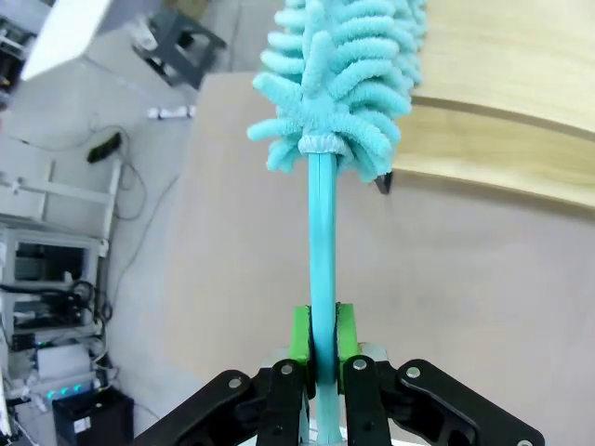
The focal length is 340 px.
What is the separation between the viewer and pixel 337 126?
0.412ft

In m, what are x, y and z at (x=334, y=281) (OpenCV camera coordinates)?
(0.013, 0.020, 0.129)

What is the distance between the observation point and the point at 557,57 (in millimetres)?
147

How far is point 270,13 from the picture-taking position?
1.70 meters

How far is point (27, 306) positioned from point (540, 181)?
2.30m

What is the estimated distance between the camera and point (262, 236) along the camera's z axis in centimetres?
57.4

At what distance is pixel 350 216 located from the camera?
0.53m

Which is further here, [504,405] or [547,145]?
[504,405]

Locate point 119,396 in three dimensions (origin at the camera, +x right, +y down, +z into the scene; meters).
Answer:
(-1.129, 1.037, 1.700)

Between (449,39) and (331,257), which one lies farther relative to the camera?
(449,39)

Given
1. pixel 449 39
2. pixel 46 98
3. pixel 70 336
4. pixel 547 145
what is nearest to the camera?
pixel 449 39

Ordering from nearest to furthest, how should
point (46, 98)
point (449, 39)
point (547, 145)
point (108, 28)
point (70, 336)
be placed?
1. point (449, 39)
2. point (547, 145)
3. point (70, 336)
4. point (108, 28)
5. point (46, 98)

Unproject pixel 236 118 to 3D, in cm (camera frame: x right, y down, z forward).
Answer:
(-12.3, -21.0, 61.0)

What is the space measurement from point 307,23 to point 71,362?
2.23 m

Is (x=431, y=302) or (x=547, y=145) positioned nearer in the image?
(x=547, y=145)

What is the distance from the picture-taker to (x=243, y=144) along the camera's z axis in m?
0.60

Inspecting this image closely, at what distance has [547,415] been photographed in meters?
0.39

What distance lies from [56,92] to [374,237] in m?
3.32

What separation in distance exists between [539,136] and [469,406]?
34.8cm

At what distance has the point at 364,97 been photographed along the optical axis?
0.415ft

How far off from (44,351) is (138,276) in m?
0.76

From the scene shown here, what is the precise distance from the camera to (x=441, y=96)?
0.564 feet

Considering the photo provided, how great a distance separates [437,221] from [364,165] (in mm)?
391
